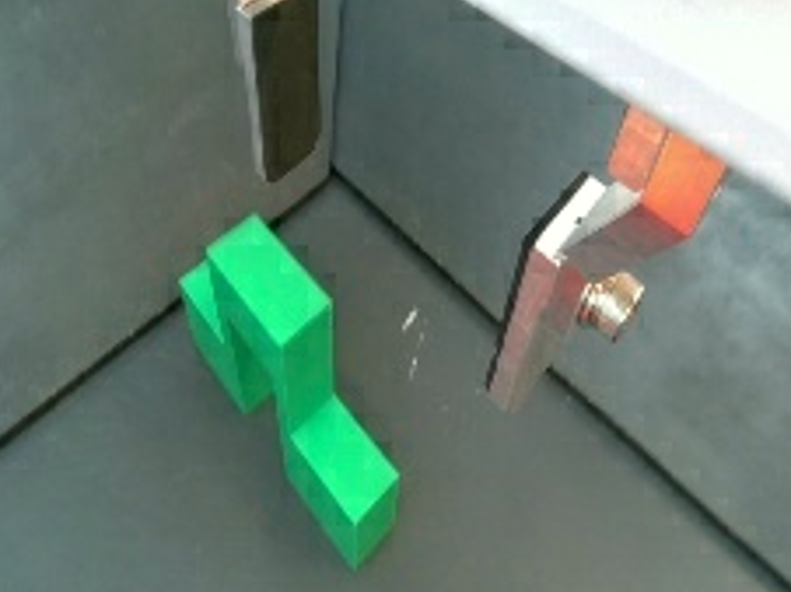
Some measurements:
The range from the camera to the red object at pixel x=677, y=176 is 9.2 centimetres.
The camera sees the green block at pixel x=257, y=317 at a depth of 24.9 centimetres.
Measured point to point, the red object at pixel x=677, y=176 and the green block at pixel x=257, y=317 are 18.5 centimetres apart.
